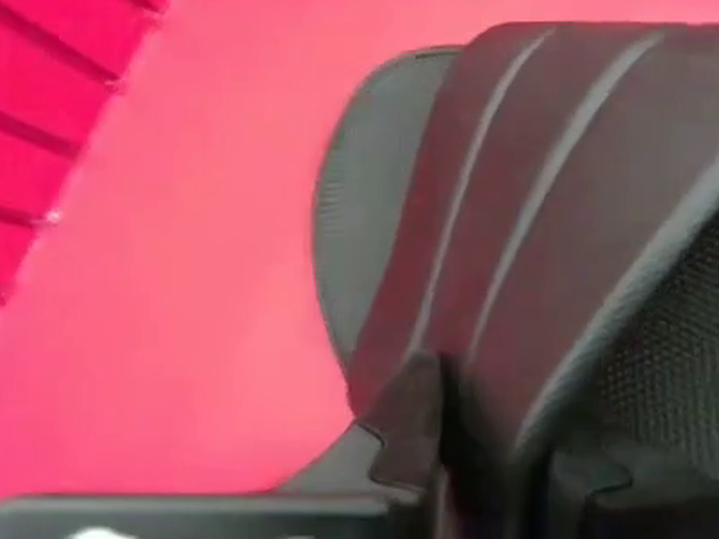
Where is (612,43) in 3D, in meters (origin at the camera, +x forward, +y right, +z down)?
(0.088, 0.040, -0.035)

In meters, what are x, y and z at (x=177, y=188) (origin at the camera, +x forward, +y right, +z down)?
(0.217, -0.066, -0.029)

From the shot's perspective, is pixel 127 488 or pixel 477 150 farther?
pixel 127 488

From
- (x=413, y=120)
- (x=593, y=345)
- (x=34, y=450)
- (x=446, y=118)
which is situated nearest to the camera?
(x=593, y=345)

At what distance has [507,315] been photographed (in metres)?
0.089

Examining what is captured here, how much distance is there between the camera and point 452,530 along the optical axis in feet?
0.311

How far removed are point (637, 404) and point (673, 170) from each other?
3.20 inches

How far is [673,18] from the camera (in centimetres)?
16.8

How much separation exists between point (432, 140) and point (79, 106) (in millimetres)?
153

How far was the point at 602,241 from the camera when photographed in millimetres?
76

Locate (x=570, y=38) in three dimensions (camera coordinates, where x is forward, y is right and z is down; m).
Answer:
(0.099, 0.037, -0.040)

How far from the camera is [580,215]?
0.081m

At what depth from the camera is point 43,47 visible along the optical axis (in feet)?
0.669

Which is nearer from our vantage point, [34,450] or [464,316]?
[464,316]

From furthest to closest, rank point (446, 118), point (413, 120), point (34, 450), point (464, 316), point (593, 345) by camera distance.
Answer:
point (34, 450) → point (413, 120) → point (446, 118) → point (464, 316) → point (593, 345)

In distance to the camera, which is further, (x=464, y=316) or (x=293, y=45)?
(x=293, y=45)

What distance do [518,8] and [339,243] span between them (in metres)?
0.096

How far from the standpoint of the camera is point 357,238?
0.176m

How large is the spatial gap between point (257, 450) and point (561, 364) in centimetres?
13.8

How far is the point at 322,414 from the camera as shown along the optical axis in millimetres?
185

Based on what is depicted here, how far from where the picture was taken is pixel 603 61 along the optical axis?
87 millimetres

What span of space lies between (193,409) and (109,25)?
0.468 feet

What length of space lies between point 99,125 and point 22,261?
0.196ft
